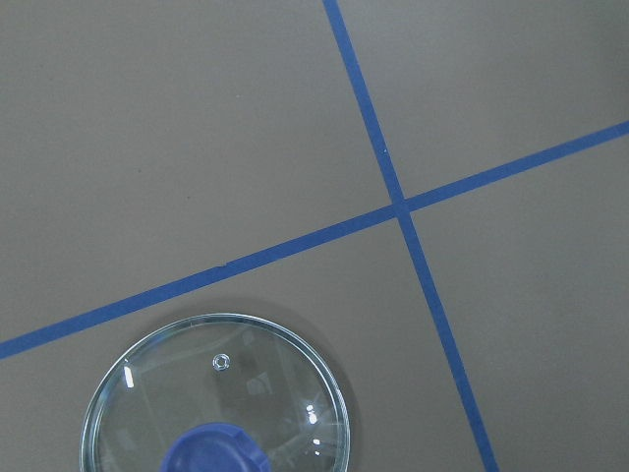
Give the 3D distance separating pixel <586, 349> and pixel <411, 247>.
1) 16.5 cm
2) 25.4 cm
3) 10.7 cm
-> 1
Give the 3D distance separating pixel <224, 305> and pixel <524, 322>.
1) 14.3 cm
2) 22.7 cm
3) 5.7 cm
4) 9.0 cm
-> 2
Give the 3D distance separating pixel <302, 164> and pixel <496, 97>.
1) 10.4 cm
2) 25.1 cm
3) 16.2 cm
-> 3
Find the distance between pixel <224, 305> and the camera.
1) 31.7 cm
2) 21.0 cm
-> 1
